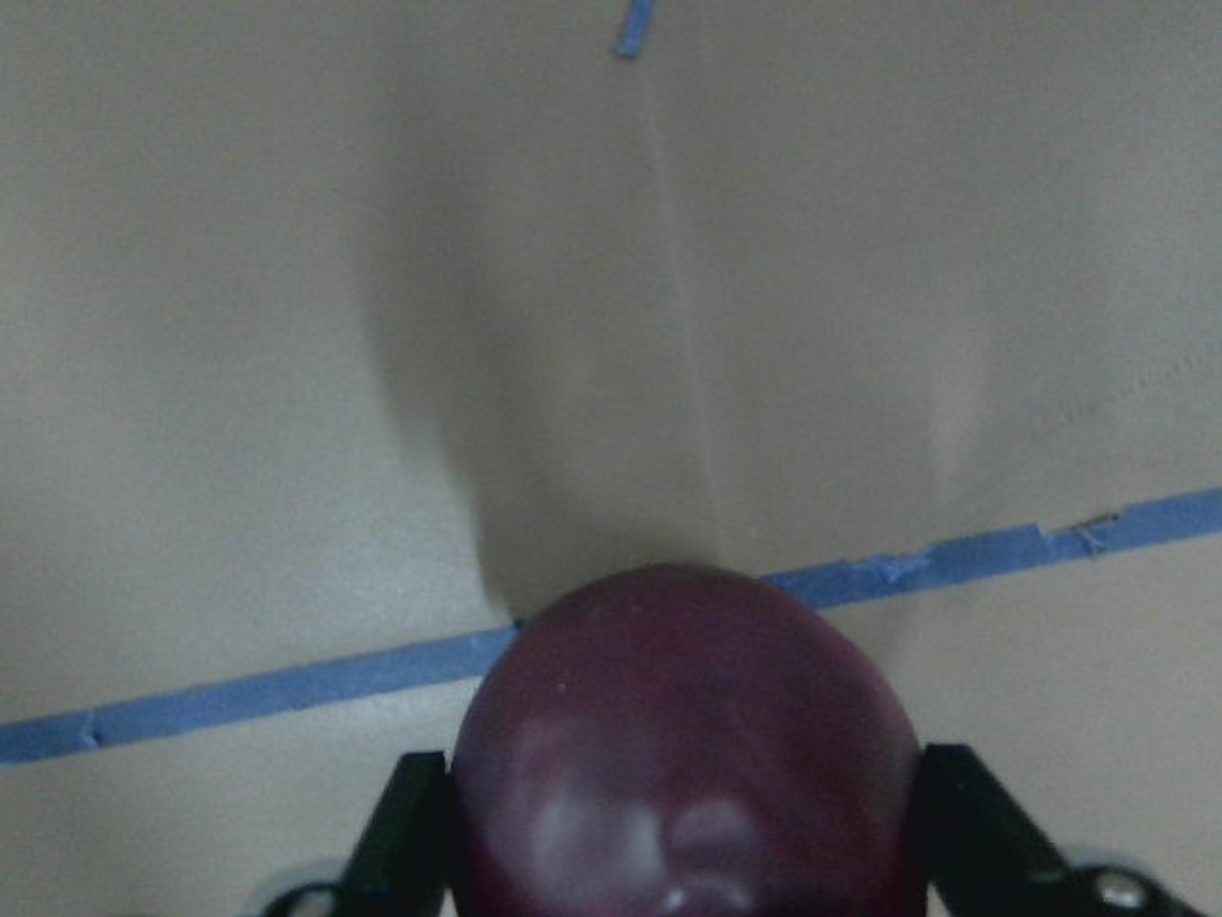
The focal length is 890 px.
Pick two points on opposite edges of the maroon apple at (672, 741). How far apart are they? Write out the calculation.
Actual span ≈ 7.2 cm
Endpoints: (459, 741), (915, 741)
Span in pixels = 915 - 459 = 456 px
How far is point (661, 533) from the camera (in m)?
0.165
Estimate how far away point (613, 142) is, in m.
0.139
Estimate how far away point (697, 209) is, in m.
0.143
